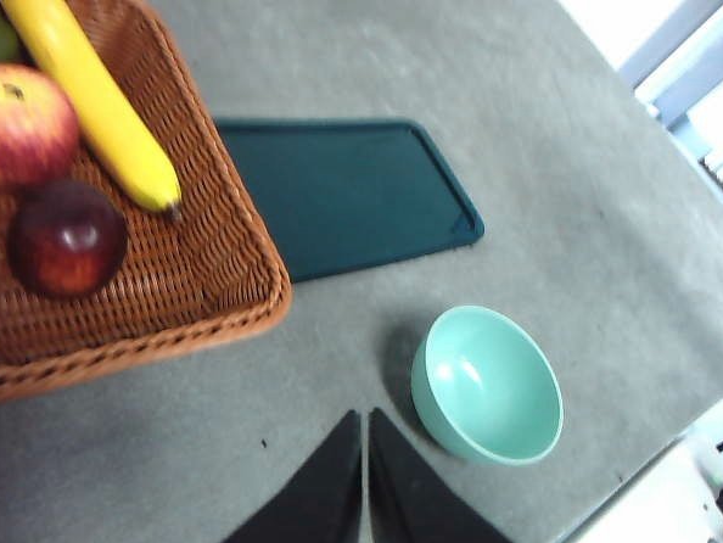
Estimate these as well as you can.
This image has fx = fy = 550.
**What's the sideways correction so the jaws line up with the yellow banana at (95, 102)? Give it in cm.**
17.6 left

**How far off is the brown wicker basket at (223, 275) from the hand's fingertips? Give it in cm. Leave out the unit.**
26.4

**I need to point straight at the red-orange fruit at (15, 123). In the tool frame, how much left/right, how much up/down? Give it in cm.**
19.1 left and 5.2 up

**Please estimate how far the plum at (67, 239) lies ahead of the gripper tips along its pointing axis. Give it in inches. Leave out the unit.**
6.9

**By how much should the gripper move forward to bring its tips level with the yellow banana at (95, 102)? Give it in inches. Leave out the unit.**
10.9

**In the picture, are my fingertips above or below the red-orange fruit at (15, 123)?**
below

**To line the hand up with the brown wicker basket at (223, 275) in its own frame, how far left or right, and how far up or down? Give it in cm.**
9.5 left and 4.6 down

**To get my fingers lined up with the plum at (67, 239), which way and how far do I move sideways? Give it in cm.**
15.6 left

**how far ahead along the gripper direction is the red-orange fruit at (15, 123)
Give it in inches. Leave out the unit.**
8.2

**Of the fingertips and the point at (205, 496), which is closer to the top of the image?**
the fingertips

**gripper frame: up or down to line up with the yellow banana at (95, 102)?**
up

